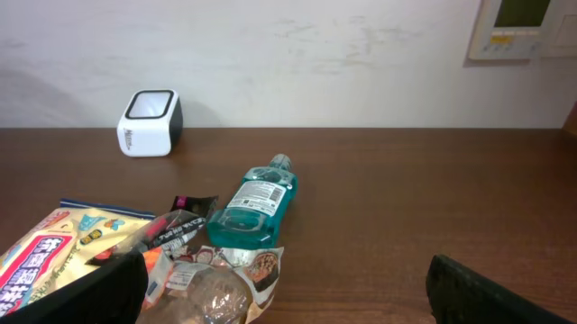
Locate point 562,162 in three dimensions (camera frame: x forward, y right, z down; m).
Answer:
(0.494, 0.470, 0.002)

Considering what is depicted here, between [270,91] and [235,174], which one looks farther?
[270,91]

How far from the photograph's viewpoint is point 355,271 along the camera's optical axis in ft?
0.992

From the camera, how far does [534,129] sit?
0.616 metres

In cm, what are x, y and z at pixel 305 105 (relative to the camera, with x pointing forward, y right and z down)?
(61.2, 4.0, -11.6)

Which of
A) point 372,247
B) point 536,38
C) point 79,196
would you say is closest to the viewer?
point 372,247

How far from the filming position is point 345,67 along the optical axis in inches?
22.42

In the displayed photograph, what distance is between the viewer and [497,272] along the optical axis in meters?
0.298

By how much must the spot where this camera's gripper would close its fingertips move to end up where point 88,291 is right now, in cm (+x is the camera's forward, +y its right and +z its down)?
(-2.6, -4.6, -0.4)

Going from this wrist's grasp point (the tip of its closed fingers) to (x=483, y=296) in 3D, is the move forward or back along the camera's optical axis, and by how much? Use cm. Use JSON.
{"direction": "back", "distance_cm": 2.6}

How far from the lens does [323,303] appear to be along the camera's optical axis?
0.270m

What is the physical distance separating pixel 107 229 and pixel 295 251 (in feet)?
0.660

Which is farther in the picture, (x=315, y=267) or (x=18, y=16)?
(x=18, y=16)

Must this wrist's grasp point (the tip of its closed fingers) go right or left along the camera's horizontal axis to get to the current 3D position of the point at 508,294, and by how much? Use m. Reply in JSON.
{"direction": "right", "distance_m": 0.051}

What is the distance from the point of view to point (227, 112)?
2.047 ft

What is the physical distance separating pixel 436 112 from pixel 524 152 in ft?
0.553

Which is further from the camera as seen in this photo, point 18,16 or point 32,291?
point 18,16

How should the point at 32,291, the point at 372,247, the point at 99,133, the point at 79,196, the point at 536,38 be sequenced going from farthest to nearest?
the point at 99,133, the point at 536,38, the point at 79,196, the point at 372,247, the point at 32,291

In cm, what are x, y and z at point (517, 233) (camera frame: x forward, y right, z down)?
(34.6, 27.6, 8.7)

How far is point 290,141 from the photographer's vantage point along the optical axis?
0.572 metres

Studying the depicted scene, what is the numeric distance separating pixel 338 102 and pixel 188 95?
311 millimetres

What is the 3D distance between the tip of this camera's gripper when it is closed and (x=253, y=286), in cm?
16.9

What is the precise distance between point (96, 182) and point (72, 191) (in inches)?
1.32

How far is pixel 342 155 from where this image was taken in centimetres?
52.2

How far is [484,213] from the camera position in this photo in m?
0.380

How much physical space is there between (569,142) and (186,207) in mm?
705

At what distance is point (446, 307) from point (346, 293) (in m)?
0.214
